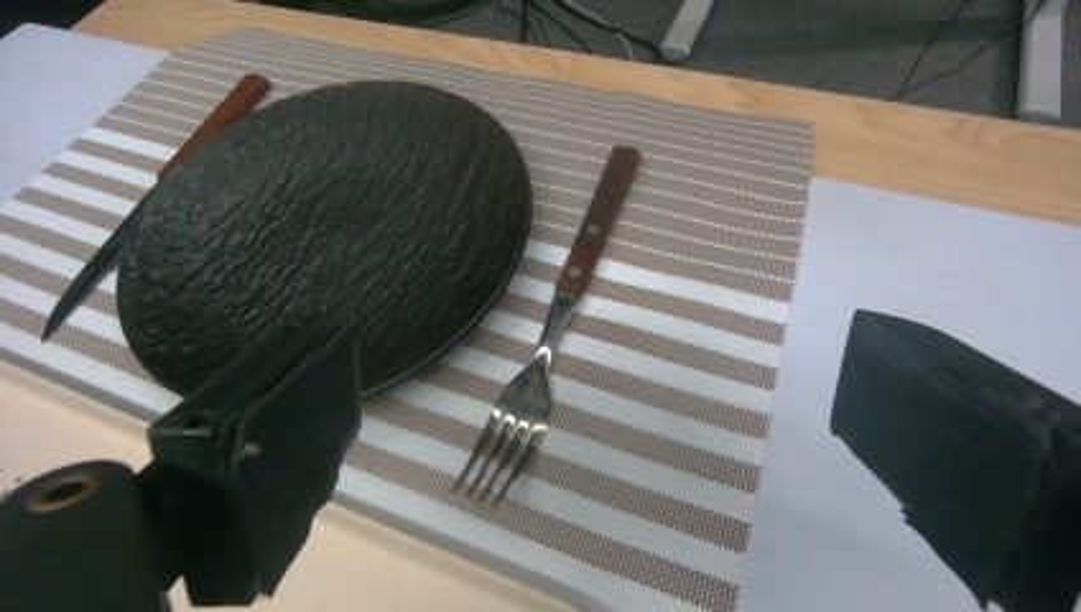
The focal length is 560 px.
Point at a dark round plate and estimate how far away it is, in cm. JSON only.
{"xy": [342, 215], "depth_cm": 29.7}
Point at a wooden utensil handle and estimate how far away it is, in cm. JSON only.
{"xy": [620, 169], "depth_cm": 29.7}
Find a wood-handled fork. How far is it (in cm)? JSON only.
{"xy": [508, 442], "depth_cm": 23.3}
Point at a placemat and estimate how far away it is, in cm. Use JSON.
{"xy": [618, 529], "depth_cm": 21.3}
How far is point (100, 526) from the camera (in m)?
0.053
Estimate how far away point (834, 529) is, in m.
0.206
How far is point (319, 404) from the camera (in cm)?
7.6
